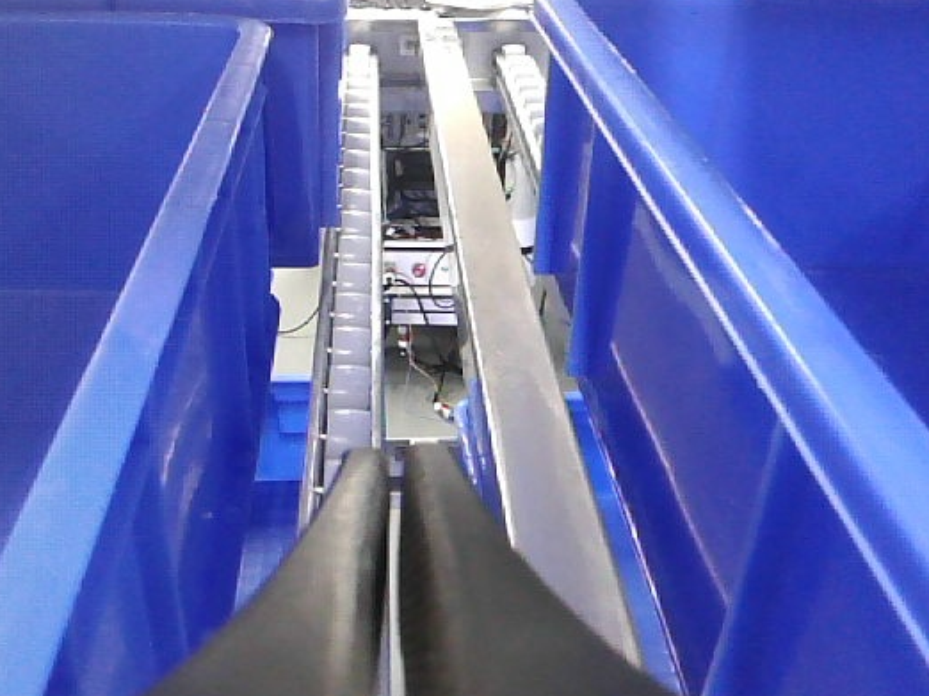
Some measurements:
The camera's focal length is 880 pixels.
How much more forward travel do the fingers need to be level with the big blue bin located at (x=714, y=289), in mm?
approx. 110 millimetres
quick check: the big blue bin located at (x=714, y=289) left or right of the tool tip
right
